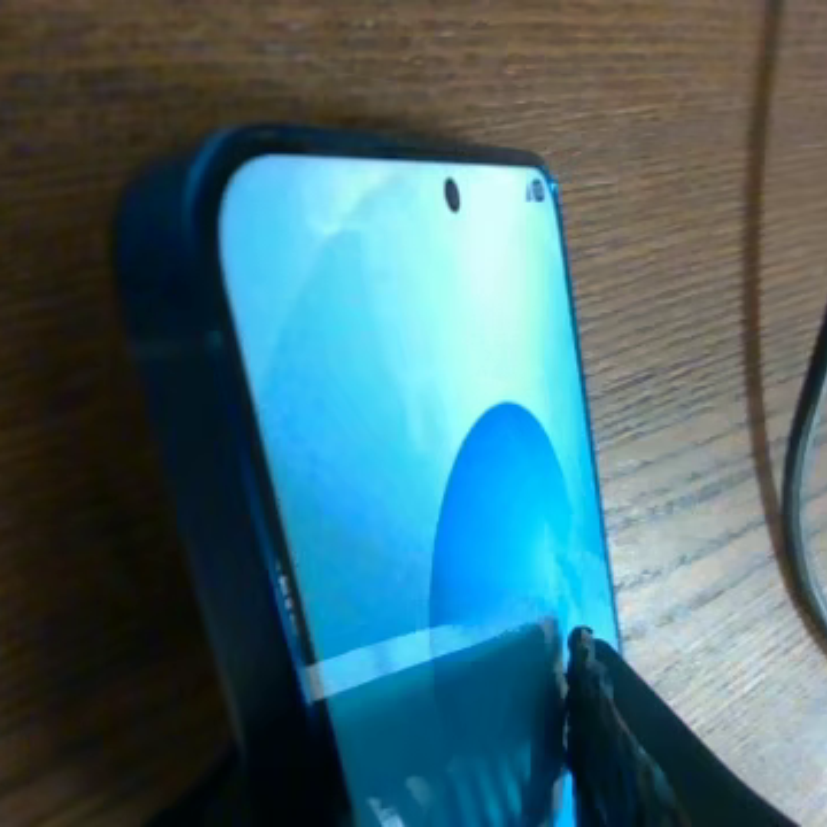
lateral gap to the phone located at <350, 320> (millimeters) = 11 left
